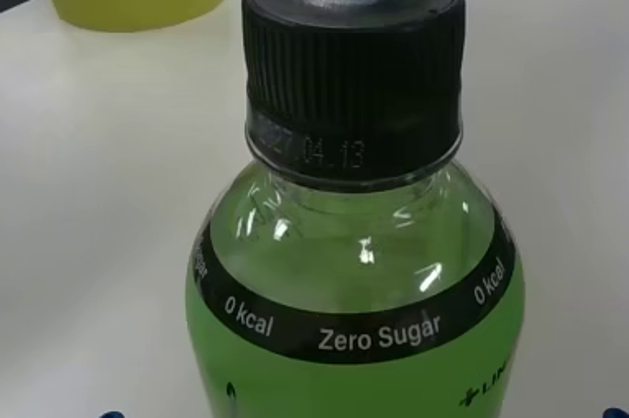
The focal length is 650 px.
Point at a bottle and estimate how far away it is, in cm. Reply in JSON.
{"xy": [353, 328], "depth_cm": 9.4}
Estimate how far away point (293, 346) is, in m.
0.095
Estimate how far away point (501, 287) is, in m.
0.105
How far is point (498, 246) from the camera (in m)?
0.107
